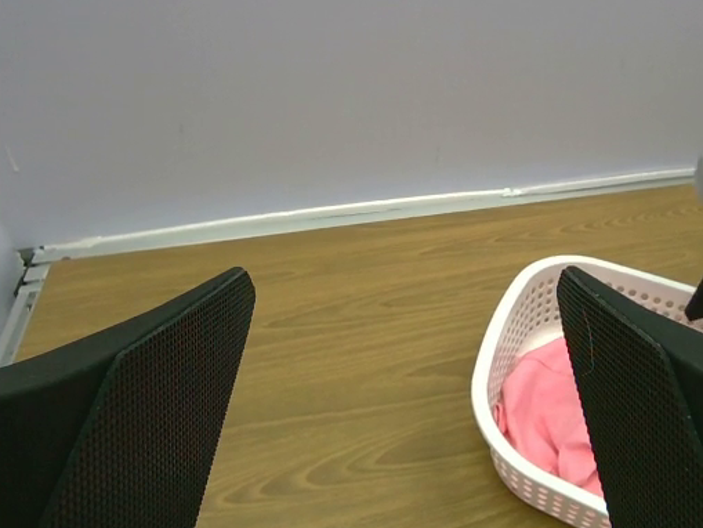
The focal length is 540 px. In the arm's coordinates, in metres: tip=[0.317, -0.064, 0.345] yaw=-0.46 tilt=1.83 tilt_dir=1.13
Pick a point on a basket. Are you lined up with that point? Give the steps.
Basket: pixel (526, 322)
Spot straight below the gripper: below the image
Error right in the image ≈ 0.120 m
Error up in the image ≈ 0.250 m
Image right, in the arm's axes = (cos(yaw), sin(yaw)) = (cos(-0.46), sin(-0.46)) = (0.896, -0.444)
Image up, in the arm's axes = (-sin(yaw), cos(yaw)) = (0.444, 0.896)
Move = error right × image right + error up × image up = 0.120 × (0.896, -0.444) + 0.250 × (0.444, 0.896) = (0.219, 0.171) m
Goal = tip + move = (0.317, -0.064) + (0.219, 0.171) = (0.536, 0.107) m
Distance to move = √(0.219² + 0.171²) = 0.278 m
Lined up (within 0.02 m)? 0.278 ≥ 0.02, so no
